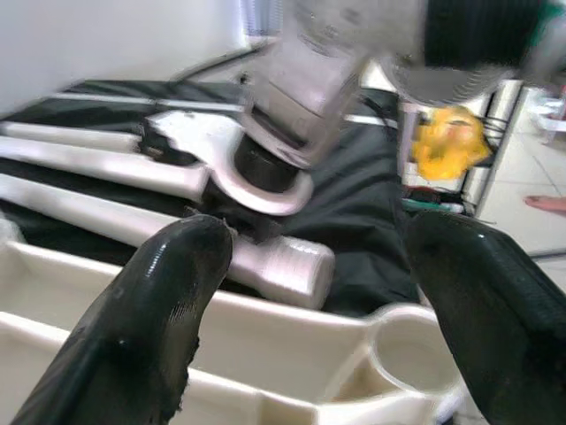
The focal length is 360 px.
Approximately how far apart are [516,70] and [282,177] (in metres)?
0.127

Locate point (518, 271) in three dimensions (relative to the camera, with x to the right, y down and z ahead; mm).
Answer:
(42, 11, 65)

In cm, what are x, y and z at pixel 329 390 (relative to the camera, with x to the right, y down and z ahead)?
(2.3, 9.5, 19.1)

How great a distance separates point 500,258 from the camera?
0.068m

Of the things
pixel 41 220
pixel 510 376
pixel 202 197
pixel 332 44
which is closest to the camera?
pixel 510 376

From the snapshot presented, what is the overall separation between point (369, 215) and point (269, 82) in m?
0.202

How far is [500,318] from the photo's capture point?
6.4cm

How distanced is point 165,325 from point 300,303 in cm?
18.4

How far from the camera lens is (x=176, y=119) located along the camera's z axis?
23.8 cm

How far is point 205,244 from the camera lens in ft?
0.284

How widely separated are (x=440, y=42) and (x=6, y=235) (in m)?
0.317

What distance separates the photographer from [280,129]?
0.204 meters

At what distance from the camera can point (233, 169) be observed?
22.1 cm

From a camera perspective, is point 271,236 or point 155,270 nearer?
point 155,270

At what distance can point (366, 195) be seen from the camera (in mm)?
392

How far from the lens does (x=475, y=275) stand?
71mm

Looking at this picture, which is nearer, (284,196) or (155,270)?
(155,270)
